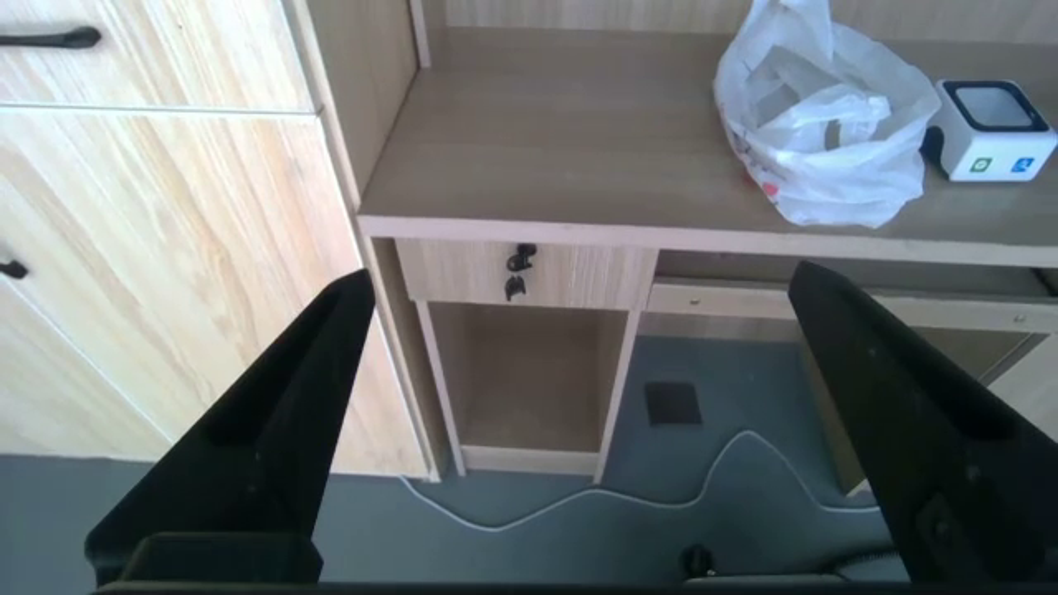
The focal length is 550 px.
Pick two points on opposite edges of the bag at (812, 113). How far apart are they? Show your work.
Actual size ≈ 25.0 cm
Edge pixels: (727, 49), (919, 195)
Size in the image = √((919 − 727)² + (195 − 49)²) = 241 px
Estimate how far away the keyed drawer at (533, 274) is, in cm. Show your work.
Actual size ≈ 27.2 cm
Edge pixels: (404, 269), (650, 279)
Size in the image = √((650 − 404)² + (279 − 269)²) = 246 px
Distance from the camera = focal length × actual size ÷ size in the image = 550 × 27.2 ÷ 246 = 60.8 cm
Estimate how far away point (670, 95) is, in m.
0.692
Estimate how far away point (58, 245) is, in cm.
59.0
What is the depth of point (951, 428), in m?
0.080
